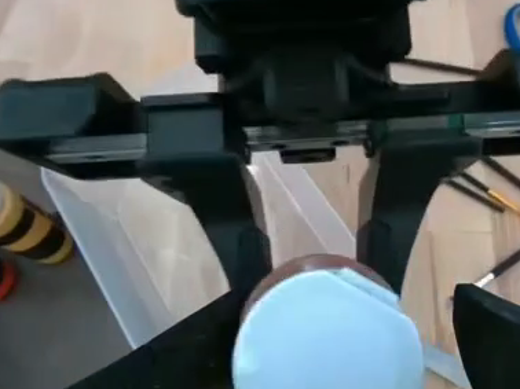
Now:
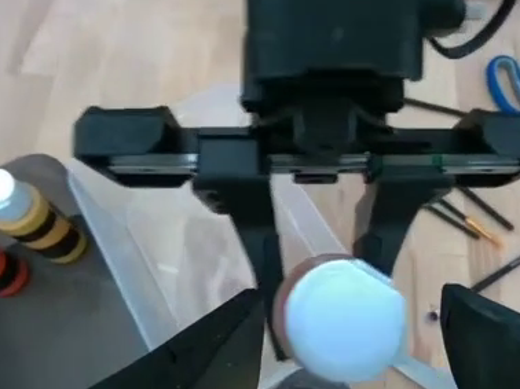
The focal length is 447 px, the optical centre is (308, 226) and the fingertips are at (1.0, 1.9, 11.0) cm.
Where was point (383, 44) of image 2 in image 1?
out of view
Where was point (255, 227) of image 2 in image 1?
[225, 221]
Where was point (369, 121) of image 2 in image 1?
[365, 75]
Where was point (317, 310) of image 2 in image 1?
[287, 336]
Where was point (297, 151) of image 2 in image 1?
[278, 121]
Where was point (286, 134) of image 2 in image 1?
[258, 97]
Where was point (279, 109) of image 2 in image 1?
[249, 66]
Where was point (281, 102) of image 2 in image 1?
[247, 56]
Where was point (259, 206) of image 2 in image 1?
[229, 195]
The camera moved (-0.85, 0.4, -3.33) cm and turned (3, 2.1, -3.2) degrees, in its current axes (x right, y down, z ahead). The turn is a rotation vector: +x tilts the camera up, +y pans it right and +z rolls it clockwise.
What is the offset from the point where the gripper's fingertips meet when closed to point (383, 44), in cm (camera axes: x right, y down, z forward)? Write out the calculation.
In image 1: out of view, so can't triangulate
Depth ~ 11.9 cm
Right of the camera = (x - centre x) * depth / focal length = (383 - 308) * 11.9 / 447 = 2.0 cm
Down from the camera = (y - centre y) * depth / focal length = (44 - 226) * 11.9 / 447 = -4.8 cm
From the fingertips = (right, down, depth) - fingertips = (2.0, -4.8, 11.9) - (1.0, 1.9, 11.0) = (1.0, -6.7, 0.9) cm
Between the fingers? no
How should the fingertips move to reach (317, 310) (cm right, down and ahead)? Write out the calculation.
In image 1: (287, 336)
Lens distortion: small
Without the rotation = (287, 336) rotated by (-3, -2.1, 3.2) degrees = (263, 360)
Parallax in x = 263 - 317 = -54 px
Pixels from centre = 263 - 308 = -45 px
Depth = (focal length * move right - pixels from centre * move ahead) / parallax = (447 * (-0.85) - (-45) * (-3.33)) / (-54) = (-379.95 - 149.85) / (-54) = -529.8 / (-54) = 9.8 cm
Right of the camera = (x - centre x) * depth / focal length = (317 - 308) * 9.8 / 447 = 0.2 cm
Down from the camera = (y - centre y) * depth / focal length = (310 - 226) * 9.8 / 447 = 1.8 cm
From the fingertips = (right, down, depth) - fingertips = (0.2, 1.8, 9.8) - (1.0, 1.9, 11.0) = (-0.8, -0.1, -1.2) cm
Between the fingers? yes
